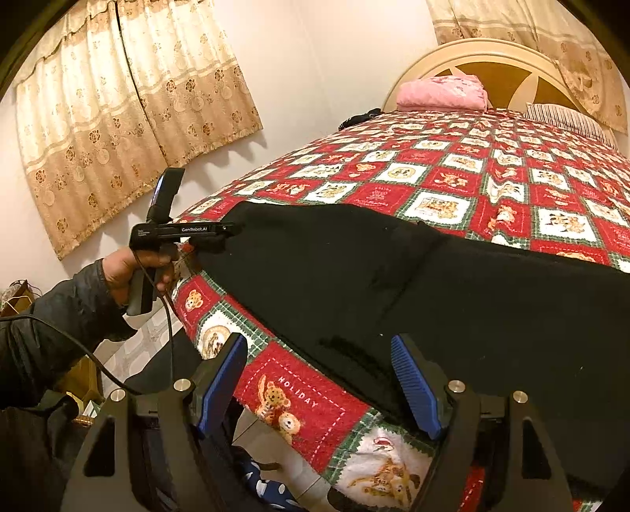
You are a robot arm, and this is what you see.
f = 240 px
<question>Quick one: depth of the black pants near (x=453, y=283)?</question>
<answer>about 149 millimeters</answer>
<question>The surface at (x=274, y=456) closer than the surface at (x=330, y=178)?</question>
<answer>nope</answer>
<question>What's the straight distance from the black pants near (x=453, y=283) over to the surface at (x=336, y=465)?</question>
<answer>about 138 millimeters</answer>
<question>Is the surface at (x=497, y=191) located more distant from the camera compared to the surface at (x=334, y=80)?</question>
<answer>nope</answer>
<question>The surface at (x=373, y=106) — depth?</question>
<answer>about 1658 millimeters</answer>
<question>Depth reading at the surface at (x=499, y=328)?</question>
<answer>about 109 millimeters</answer>
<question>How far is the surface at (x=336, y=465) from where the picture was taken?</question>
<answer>about 105 millimeters</answer>
